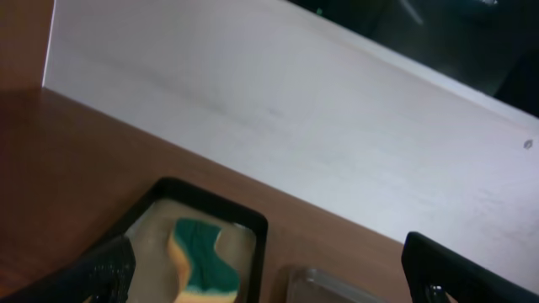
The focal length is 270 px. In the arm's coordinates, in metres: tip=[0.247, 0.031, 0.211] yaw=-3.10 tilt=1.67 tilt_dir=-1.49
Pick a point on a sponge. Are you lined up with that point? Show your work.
Sponge: pixel (208, 277)
Going straight down, the gripper lands: below the image
Error right in the image ≈ 0.007 m
Error up in the image ≈ 0.169 m
Image right, in the arm's axes = (cos(yaw), sin(yaw)) = (cos(-3.10), sin(-3.10)) = (-0.999, -0.042)
Image up, in the arm's axes = (-sin(yaw), cos(yaw)) = (0.042, -0.999)
Move = error right × image right + error up × image up = 0.007 × (-0.999, -0.042) + 0.169 × (0.042, -0.999) = (0.000, -0.169) m
New position = tip + move = (0.247, 0.031) + (0.000, -0.169) = (0.247, -0.138) m
Distance to move = √(0.000² + (-0.169)²) = 0.169 m
Lined up (within 0.02 m)? 0.169 ≥ 0.02, so no
